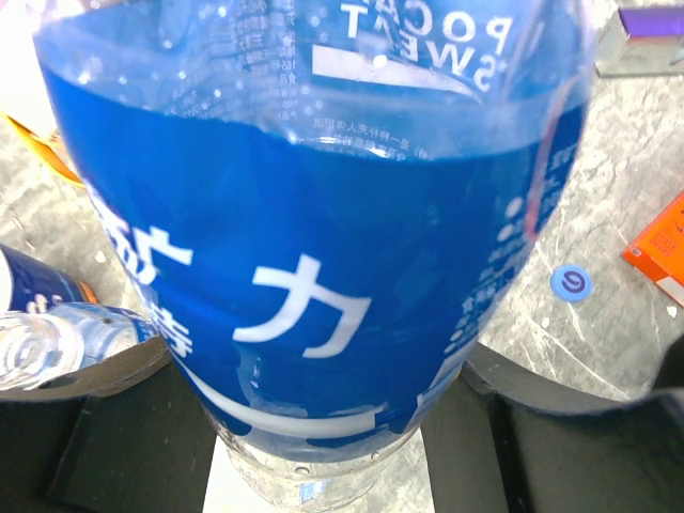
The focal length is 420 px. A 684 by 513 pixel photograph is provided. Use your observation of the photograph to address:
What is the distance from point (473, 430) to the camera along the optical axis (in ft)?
0.267

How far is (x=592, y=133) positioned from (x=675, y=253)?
0.141 m

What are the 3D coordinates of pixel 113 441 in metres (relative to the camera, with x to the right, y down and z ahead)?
(-0.038, 0.031, 0.070)

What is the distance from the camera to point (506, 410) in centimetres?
6.6

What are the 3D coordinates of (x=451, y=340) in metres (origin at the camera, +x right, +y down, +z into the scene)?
(0.017, 0.013, 0.065)

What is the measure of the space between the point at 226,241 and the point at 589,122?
0.468 meters

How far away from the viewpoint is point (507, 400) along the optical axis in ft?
0.218

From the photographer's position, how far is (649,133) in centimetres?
40.6

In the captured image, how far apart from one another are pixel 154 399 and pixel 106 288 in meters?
0.336

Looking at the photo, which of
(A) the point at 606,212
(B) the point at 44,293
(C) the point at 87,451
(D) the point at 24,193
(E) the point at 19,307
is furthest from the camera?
(D) the point at 24,193

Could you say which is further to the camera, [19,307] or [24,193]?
[24,193]

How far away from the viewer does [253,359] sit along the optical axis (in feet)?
0.202

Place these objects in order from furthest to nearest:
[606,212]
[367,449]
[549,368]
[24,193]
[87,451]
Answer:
[24,193], [606,212], [549,368], [367,449], [87,451]

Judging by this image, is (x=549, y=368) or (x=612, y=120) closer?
(x=549, y=368)

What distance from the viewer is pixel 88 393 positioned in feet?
0.213

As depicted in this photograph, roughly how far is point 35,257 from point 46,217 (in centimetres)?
4.1

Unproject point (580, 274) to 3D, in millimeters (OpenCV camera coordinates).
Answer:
(207, 13, 358)

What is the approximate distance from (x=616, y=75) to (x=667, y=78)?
51mm

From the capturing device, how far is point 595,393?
32.7cm

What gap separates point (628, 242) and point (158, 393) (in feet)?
1.346

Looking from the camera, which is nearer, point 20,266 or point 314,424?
point 314,424

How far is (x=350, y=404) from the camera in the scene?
70 millimetres

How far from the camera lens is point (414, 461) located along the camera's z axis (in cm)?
31.5
